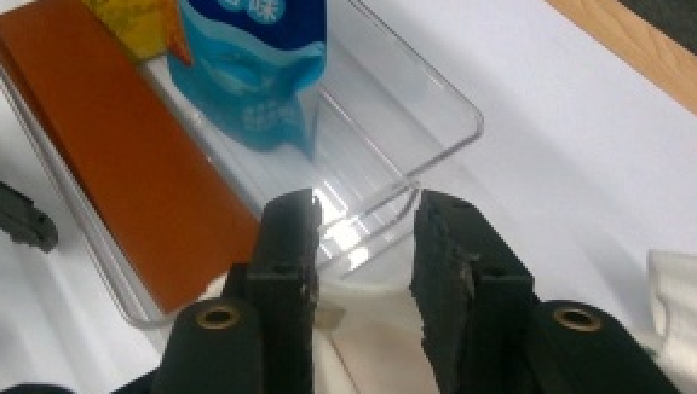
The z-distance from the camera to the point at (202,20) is 22.2 centimeters.
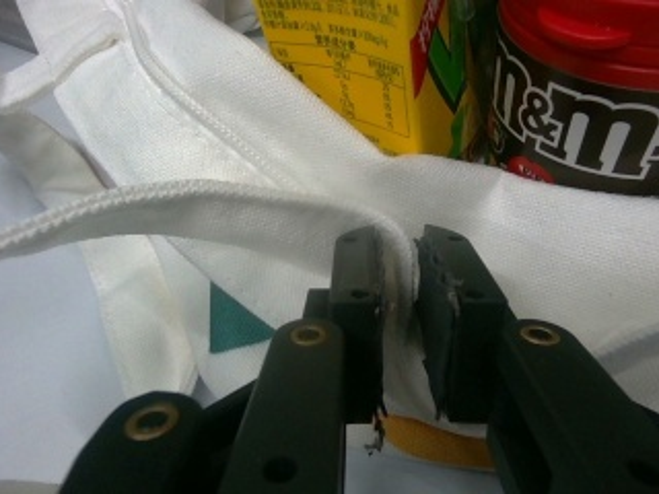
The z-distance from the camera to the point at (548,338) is 6.7 centimeters.
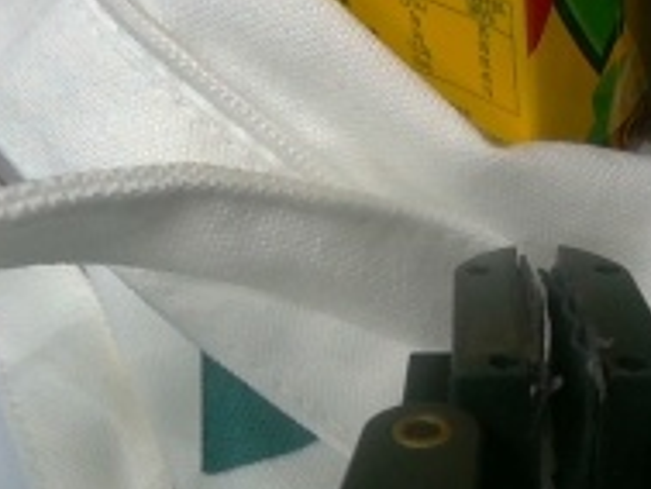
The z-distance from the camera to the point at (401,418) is 7.1 centimeters.
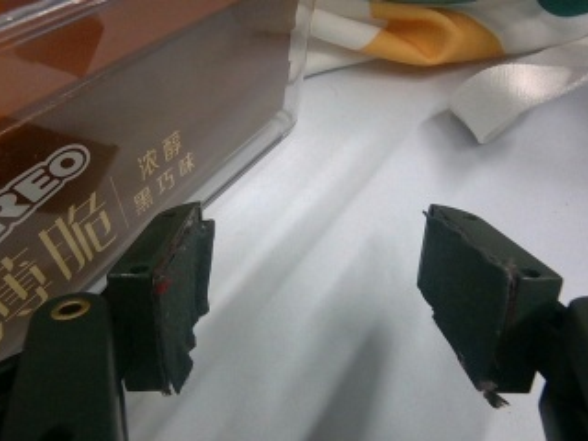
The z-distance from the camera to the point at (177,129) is 10.8 centimeters.
